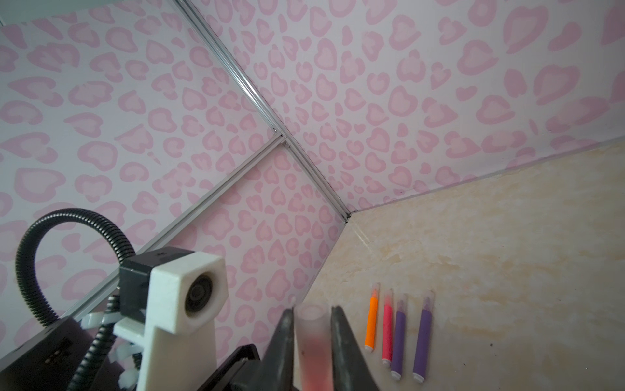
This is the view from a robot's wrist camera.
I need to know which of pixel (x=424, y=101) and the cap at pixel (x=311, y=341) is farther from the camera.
pixel (x=424, y=101)
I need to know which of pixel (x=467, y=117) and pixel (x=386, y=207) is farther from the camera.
pixel (x=386, y=207)
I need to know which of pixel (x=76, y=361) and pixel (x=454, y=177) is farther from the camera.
pixel (x=454, y=177)
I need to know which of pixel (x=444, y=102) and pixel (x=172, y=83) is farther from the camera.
pixel (x=172, y=83)
